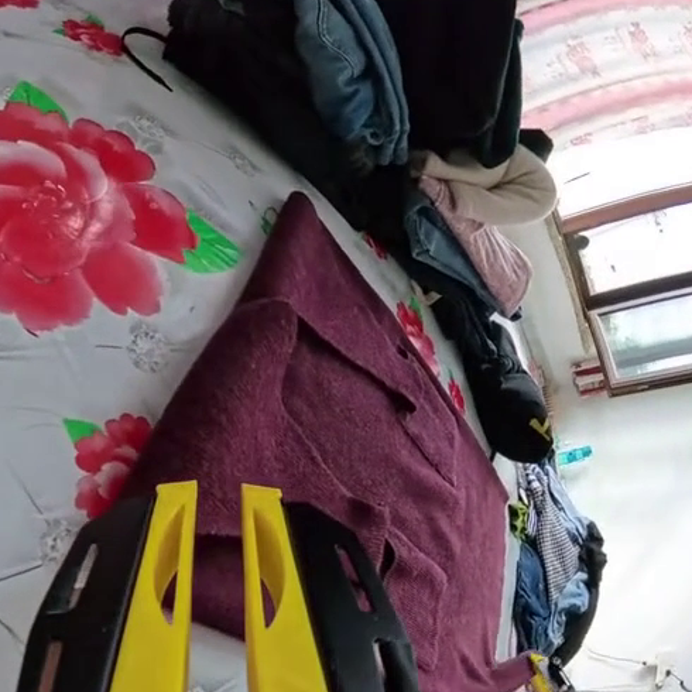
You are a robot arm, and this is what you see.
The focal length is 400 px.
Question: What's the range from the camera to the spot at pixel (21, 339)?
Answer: Approx. 28.9 cm

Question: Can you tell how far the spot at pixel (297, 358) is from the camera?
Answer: Approx. 59.9 cm

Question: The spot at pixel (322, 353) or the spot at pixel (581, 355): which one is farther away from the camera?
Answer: The spot at pixel (581, 355)

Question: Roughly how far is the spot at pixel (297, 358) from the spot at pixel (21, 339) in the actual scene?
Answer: Approx. 37.9 cm

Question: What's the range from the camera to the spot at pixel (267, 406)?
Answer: Approx. 46.0 cm

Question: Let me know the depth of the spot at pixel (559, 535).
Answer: Approx. 183.6 cm

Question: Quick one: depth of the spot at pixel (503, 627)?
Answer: Approx. 122.2 cm

